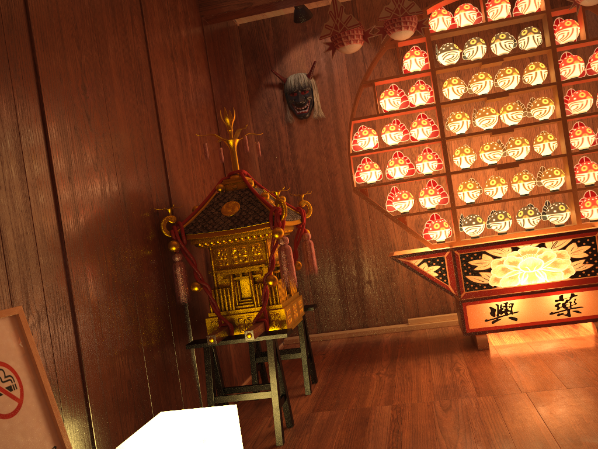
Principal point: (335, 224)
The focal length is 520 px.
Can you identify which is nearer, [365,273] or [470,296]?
[470,296]

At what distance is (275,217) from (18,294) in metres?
1.04

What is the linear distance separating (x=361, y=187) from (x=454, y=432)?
172cm

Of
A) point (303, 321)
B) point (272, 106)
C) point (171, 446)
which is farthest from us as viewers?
point (272, 106)

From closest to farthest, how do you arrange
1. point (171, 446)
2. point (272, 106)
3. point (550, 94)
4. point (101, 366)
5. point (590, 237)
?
point (171, 446), point (101, 366), point (590, 237), point (550, 94), point (272, 106)

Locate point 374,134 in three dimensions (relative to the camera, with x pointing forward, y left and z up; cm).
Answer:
(333, -25, 58)

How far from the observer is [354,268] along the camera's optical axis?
399 centimetres

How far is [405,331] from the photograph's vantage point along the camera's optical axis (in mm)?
3820

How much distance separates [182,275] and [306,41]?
239 cm

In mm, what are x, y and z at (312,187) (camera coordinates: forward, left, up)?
(4025, 179, 289)

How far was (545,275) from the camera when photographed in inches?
121

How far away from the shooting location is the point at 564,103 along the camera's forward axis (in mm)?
3145

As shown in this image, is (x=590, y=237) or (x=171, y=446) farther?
(x=590, y=237)

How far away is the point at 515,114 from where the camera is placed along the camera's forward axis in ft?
10.5

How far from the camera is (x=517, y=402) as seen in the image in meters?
2.22

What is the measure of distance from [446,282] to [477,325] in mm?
321

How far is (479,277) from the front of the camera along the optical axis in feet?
10.3

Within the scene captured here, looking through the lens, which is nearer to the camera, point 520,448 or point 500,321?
point 520,448

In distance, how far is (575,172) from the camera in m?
3.27

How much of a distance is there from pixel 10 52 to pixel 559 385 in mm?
2488

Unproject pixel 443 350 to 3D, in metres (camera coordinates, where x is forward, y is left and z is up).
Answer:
(3.18, -0.67, -0.78)

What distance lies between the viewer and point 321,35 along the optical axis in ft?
10.2

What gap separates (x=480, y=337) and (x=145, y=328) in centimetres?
194
